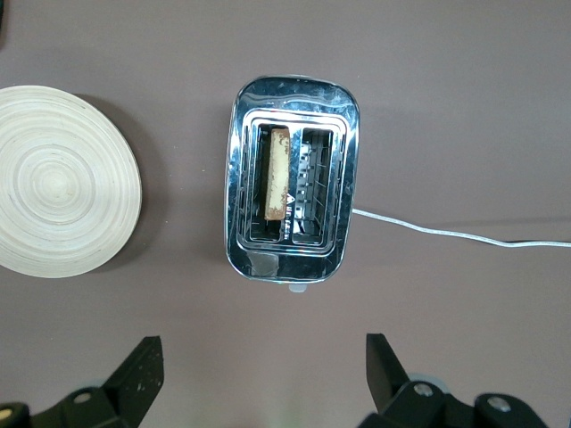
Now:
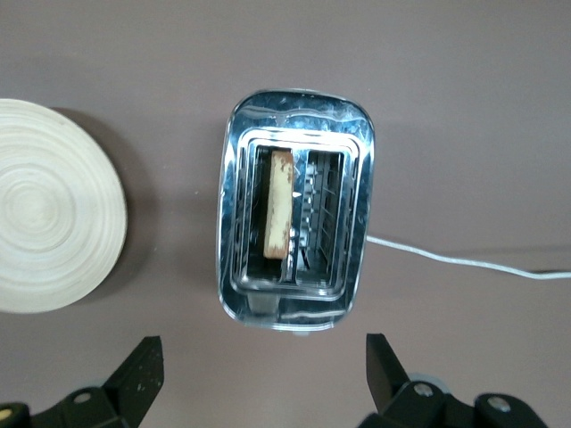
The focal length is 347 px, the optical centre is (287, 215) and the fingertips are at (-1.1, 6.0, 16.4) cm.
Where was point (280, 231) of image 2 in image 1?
[279, 195]
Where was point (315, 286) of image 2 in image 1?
[309, 245]
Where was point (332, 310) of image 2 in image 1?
[323, 266]
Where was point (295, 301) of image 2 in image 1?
[292, 258]
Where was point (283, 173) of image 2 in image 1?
[281, 146]
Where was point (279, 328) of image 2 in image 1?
[278, 282]
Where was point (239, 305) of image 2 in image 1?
[244, 261]
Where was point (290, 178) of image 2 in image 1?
[287, 150]
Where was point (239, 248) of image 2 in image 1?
[244, 212]
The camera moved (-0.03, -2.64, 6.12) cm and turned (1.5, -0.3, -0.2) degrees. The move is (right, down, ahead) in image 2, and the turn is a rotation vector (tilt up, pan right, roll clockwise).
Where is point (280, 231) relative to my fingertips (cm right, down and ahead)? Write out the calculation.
Match in image 1: (279, 195)
Lens distortion: small
With the camera's turn undone = (279, 195) rotated by (-1.5, 0.3, 0.2) degrees = (281, 204)
Disparity in y = 204 - 231 = -27 px
Pixels from centre = 204 - 215 = -11 px
Depth = (focal length * move down - pixels from centre * move ahead) / disparity = (347 * (-2.64) - (-11) * 6.12) / (-27) = (-916.08 - (-67.32)) / (-27) = -848.76 / (-27) = 31.4 cm
Right of the camera = (x - centre x) * depth / focal length = (280 - 287) * 31.4 / 347 = -0.6 cm
Down from the camera = (y - centre y) * depth / focal length = (231 - 215) * 31.4 / 347 = 1.4 cm
From the fingertips = (right, down, depth) - fingertips = (-0.6, 1.4, 31.4) - (-1.1, 6.0, 16.4) = (0.5, -4.6, 15.0) cm
Is that point where the fingertips would close? no
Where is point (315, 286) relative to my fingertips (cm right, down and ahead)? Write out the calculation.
Match in image 1: (309, 245)
Lens distortion: small
With the camera's turn undone = (309, 245) rotated by (-1.5, 0.3, 0.2) degrees = (311, 254)
Disparity in y = 254 - 286 = -32 px
Pixels from centre = 254 - 215 = 39 px
Depth = (focal length * move down - pixels from centre * move ahead) / disparity = (347 * (-2.64) - 39 * 6.12) / (-32) = (-916.08 - 238.68) / (-32) = -1154.76 / (-32) = 36.1 cm
Right of the camera = (x - centre x) * depth / focal length = (315 - 287) * 36.1 / 347 = 2.9 cm
Down from the camera = (y - centre y) * depth / focal length = (286 - 215) * 36.1 / 347 = 7.4 cm
From the fingertips = (right, down, depth) - fingertips = (2.9, 7.4, 36.1) - (-1.1, 6.0, 16.4) = (4.0, 1.4, 19.7) cm
Is that point where the fingertips would close? no
